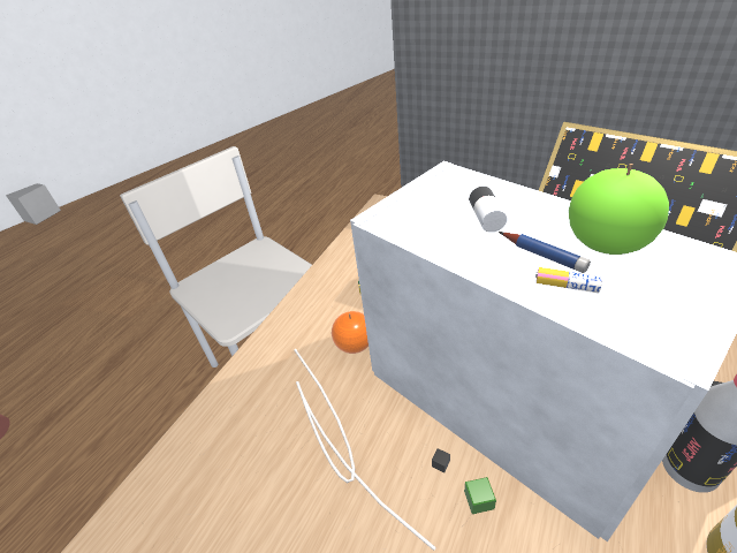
What distance separates the battery at (569,280) from the spot at (439,281) in centimeters? No need to be exact. Format: JSON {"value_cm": 12}
How far does the spot at (396,393) sit from the marker at (548,251) in centimeters? No need to be exact. Format: JSON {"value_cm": 32}
Of the spot at (721,161) and the marker at (548,251), which lies nearer to the camera? Format: JSON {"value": "marker at (548,251)"}
How far off is the battery at (569,280) from whoever took this picture in centimeters? No need to be exact. Format: JSON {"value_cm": 37}
Please tell me the depth of the spot at (176,340) as seen from the camera. Use centimeters. No need to be exact. Format: JSON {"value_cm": 207}
Has the spot at (439,281) got more than 80 cm of space between it and the camera? Format: JSON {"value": false}
